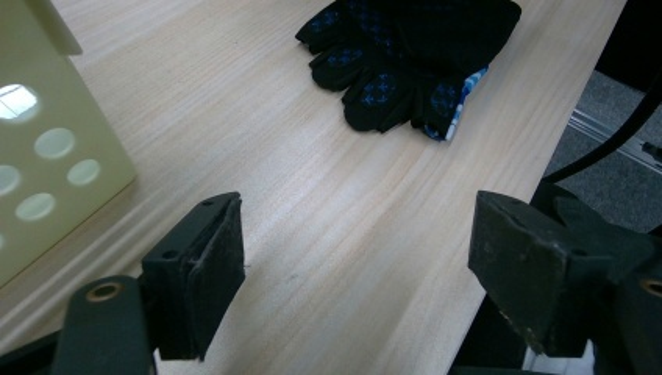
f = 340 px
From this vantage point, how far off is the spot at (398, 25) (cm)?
roughly 16 cm
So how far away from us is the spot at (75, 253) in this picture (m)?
roughly 0.11 m
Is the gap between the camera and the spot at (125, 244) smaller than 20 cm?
yes
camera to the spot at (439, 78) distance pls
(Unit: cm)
roughly 15 cm
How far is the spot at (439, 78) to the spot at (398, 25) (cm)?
roughly 4 cm
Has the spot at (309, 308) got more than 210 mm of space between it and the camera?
no
